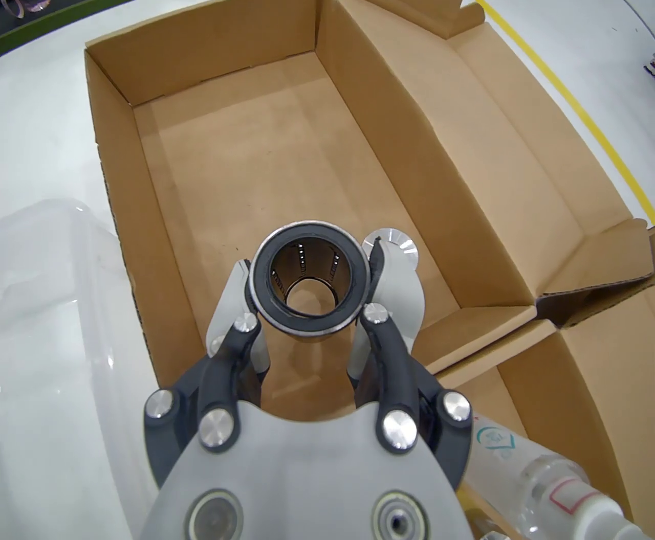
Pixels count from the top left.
What's the length of the vector from the surface at <518, 367> to the surface at <68, 172>, in inches? Just the number.
Answer:
16.8
How far does the surface at <201, 296> lie from the point of view of this shot, in inches? Just the number.
Answer:
7.7
camera to the surface at <410, 301> longer than camera to the surface at <518, 367>? Write 1 for yes and 0 for no.
Answer:
0
What distance is the surface at <275, 88> from the camera at, in inches? Just the number.
Answer:
9.8
